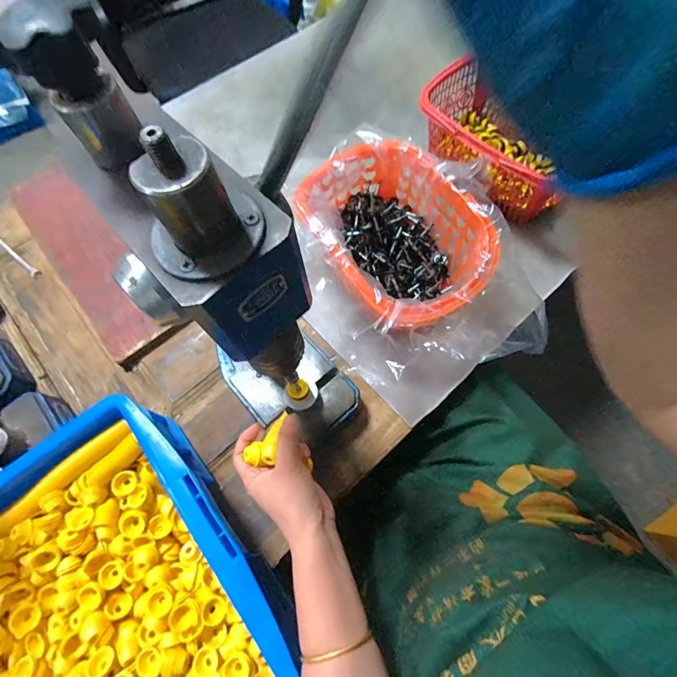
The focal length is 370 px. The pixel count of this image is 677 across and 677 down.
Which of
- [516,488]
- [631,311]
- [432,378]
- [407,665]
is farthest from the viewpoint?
[432,378]

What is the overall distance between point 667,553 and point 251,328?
1.735 ft

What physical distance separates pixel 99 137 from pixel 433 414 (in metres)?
0.49

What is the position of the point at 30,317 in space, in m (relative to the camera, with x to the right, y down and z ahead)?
(-0.490, -0.033, 0.593)

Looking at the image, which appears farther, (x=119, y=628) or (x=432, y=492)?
(x=432, y=492)

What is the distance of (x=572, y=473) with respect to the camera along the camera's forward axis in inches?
17.89

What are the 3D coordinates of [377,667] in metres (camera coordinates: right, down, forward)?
(0.031, 0.263, 0.293)

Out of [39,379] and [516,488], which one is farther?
[39,379]

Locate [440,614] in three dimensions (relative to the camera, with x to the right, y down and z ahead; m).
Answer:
(0.090, 0.242, 0.323)

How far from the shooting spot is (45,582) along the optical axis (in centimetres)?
38.0

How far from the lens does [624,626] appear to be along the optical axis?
205mm

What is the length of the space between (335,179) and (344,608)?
1.663ft

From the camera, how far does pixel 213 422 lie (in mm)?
517

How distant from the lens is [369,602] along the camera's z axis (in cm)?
40.4

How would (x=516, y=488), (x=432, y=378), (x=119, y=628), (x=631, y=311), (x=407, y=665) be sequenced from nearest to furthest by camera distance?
(x=631, y=311), (x=407, y=665), (x=119, y=628), (x=516, y=488), (x=432, y=378)

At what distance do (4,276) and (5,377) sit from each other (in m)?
0.22

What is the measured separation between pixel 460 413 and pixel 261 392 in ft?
0.92

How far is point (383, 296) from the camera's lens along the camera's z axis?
0.42 meters

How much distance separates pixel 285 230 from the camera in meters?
0.18

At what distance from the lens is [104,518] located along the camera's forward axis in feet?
1.30

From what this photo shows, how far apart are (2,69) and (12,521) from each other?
181.5 cm

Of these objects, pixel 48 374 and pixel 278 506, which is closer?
pixel 278 506

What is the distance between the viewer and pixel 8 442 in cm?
44.4
